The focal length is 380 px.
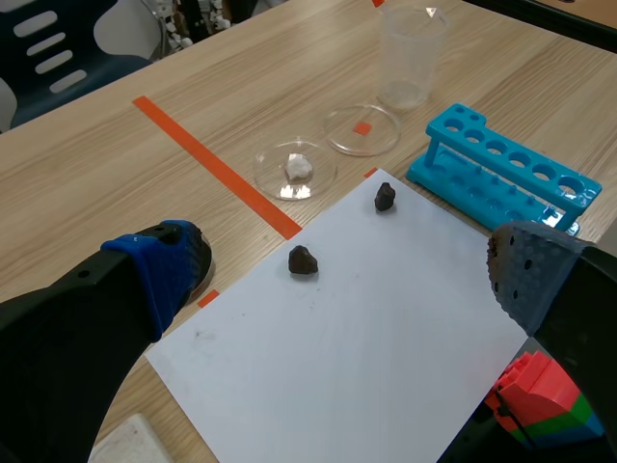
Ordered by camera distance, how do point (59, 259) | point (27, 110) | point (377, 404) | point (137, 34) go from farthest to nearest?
point (137, 34), point (27, 110), point (59, 259), point (377, 404)

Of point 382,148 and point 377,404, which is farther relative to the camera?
point 382,148

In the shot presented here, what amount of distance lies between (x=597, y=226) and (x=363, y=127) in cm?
27.0

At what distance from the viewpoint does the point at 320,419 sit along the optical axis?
28.0 cm

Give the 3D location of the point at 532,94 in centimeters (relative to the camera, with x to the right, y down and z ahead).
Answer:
(29.4, -19.3, 50.0)

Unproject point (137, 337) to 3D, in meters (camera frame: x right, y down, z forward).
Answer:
(-0.043, 0.024, 0.093)

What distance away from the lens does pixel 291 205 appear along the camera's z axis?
1.314ft

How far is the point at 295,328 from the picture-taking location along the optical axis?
0.321 m

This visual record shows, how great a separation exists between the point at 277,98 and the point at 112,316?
475mm

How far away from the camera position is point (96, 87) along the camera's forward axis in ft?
3.579

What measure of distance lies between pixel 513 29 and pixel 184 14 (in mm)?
1845

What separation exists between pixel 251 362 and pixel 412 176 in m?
0.249

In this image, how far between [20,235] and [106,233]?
0.301 ft

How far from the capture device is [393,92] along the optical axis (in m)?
0.471

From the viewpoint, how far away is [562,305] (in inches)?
3.40

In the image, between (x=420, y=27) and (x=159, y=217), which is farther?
(x=420, y=27)

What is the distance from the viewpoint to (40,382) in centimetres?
6.6

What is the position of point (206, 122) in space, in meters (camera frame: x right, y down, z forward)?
(-0.136, -0.149, 0.487)

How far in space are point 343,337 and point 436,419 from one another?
91 mm

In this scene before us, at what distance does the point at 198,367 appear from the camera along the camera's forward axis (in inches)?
12.01

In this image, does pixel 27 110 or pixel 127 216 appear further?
pixel 27 110

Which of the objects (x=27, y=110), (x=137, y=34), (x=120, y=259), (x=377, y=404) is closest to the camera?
(x=120, y=259)

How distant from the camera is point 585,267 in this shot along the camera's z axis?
7.9 centimetres
